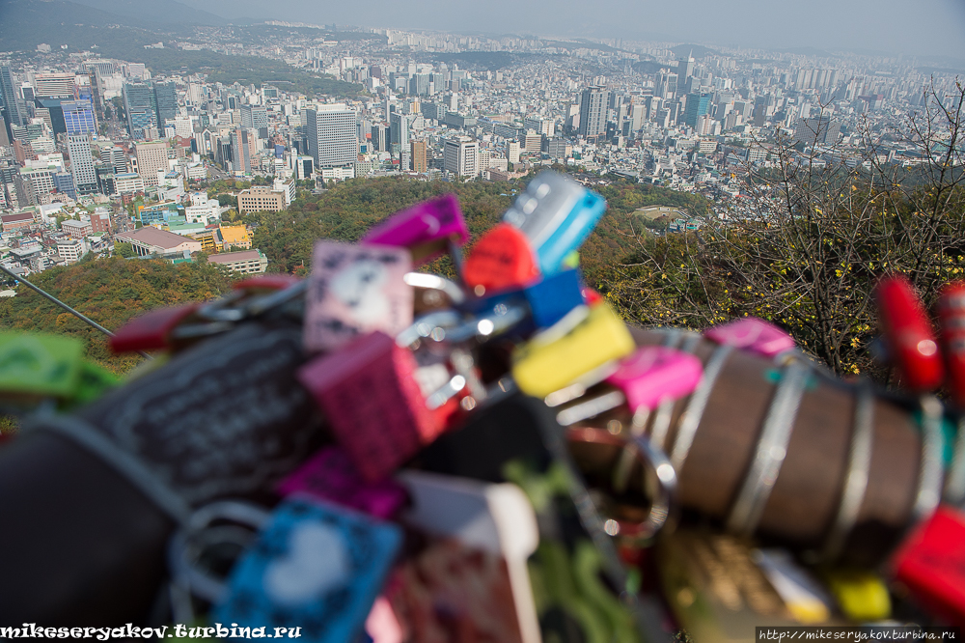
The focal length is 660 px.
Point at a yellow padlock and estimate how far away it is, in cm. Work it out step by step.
Location: (570, 349)
Edge pixels: (515, 380), (622, 322)
Size in the image = sqrt((622 - 515)^2 + (380 - 322)^2) = 122 px
Real size: about 4.0 cm
Distance = focal length * real size / size in the image = 660 * 4.0 / 122 = 21.6 cm
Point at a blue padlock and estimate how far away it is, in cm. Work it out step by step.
Location: (537, 300)
Edge pixels: (470, 312), (582, 293)
Size in the image = sqrt((582 - 470)^2 + (312 - 293)^2) = 114 px
Real size: about 4.0 cm
Distance = focal length * real size / size in the image = 660 * 4.0 / 114 = 23.2 cm
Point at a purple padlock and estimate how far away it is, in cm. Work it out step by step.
Location: (344, 485)
Edge pixels: (292, 472), (404, 502)
Size in the image = sqrt((404 - 292)^2 + (502 - 472)^2) = 116 px
Real size: about 3.5 cm
Distance = focal length * real size / size in the image = 660 * 3.5 / 116 = 19.9 cm
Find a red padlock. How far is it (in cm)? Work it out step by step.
Location: (375, 403)
Edge pixels: (331, 352), (418, 449)
Size in the image = sqrt((418 - 331)^2 + (449 - 352)^2) = 130 px
Real size: about 3.9 cm
Distance = focal length * real size / size in the image = 660 * 3.9 / 130 = 19.8 cm
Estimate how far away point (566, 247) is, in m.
0.274
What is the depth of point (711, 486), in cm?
21.5
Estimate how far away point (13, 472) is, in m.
0.183
